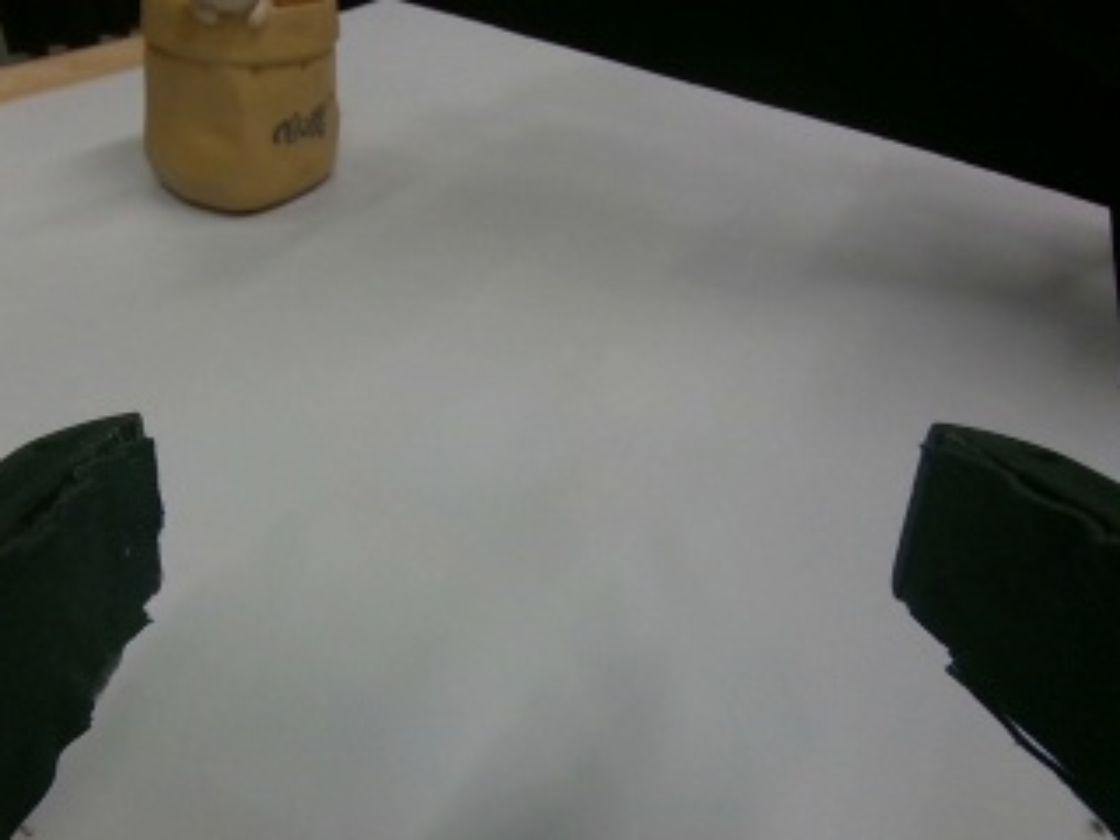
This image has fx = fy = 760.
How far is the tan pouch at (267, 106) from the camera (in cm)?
30.2
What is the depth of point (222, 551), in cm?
19.0
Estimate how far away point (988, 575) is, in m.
0.076
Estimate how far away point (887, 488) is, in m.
0.233
